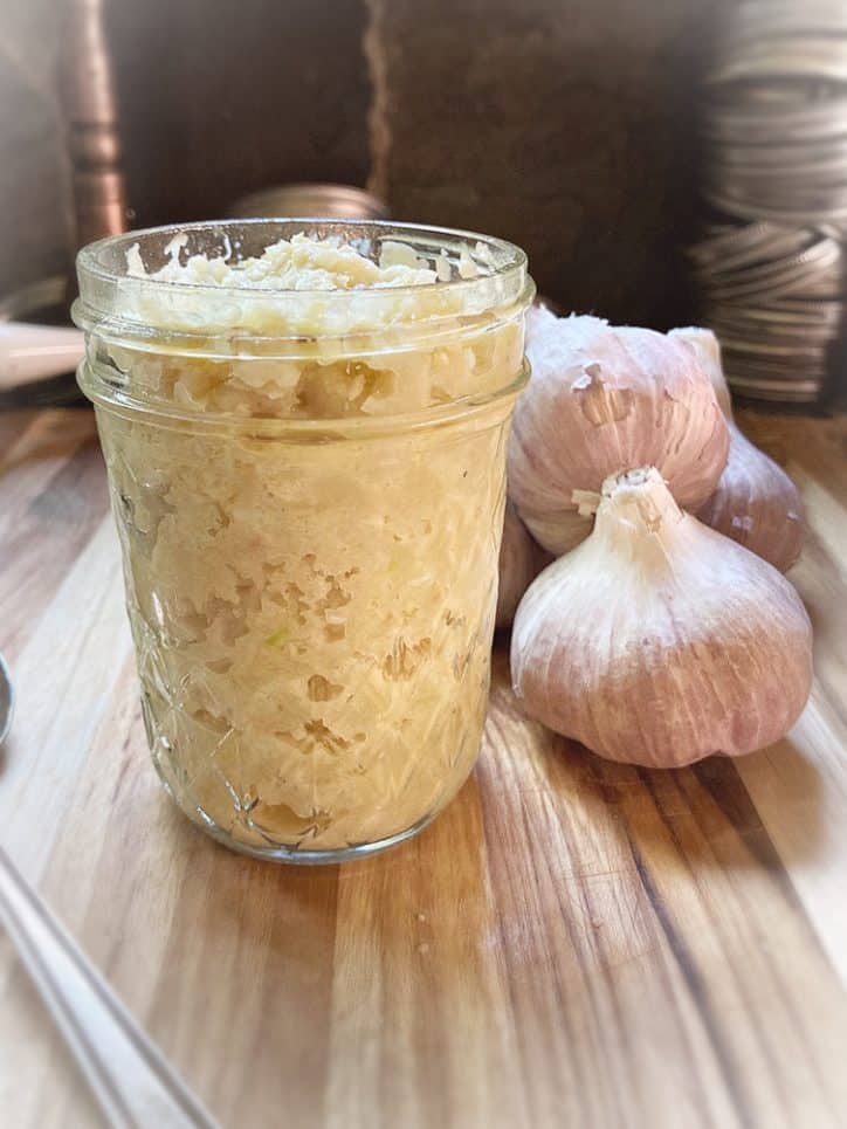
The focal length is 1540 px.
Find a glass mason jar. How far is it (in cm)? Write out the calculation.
Position in the image: (308, 520)
Edge pixels: (294, 220), (326, 856)
Size in the image = √((326 - 294)² + (856 - 220)²) = 637 px
Physical size ≈ 9.4 cm
Distance from the camera = focal length × physical size / size in the image = 1540 × 9.4 / 637 = 22.7 cm
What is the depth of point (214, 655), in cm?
23.2
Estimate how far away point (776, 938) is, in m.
0.23
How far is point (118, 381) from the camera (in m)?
0.23
